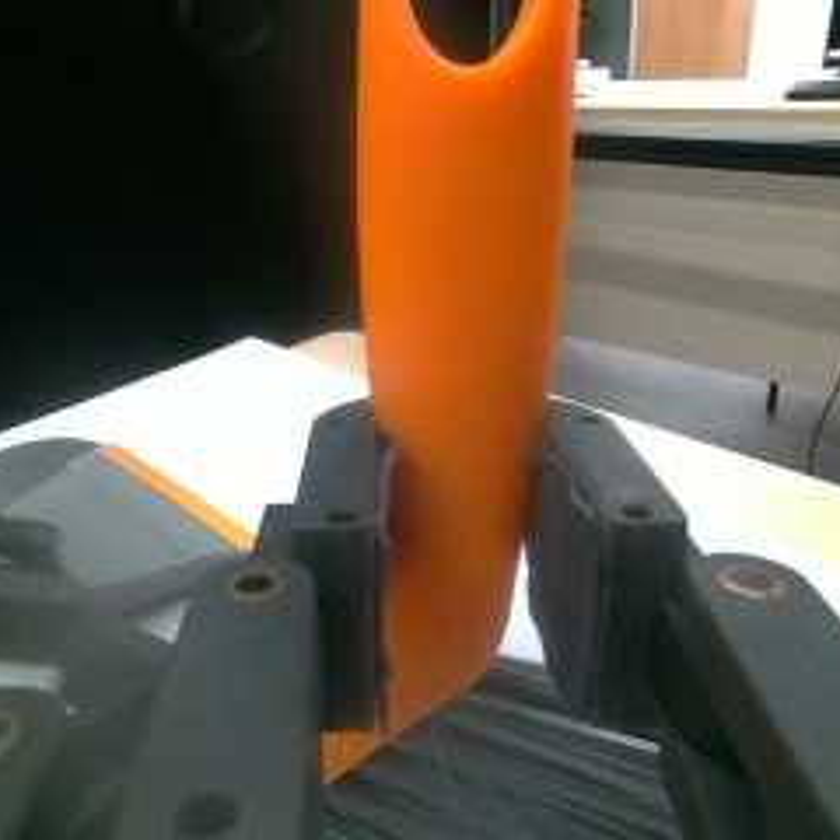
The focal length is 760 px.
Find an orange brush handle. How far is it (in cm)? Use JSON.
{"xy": [463, 127], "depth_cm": 7.7}
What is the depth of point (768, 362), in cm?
138.6
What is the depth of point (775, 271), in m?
1.322
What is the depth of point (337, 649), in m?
0.076
